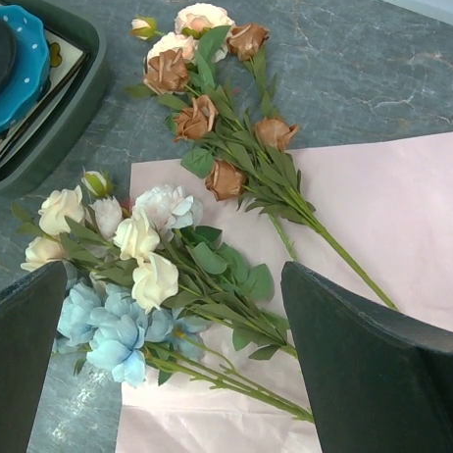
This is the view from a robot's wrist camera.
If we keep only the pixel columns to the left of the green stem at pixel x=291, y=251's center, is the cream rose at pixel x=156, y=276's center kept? yes
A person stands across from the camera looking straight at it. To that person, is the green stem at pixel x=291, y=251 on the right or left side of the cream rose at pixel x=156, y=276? left
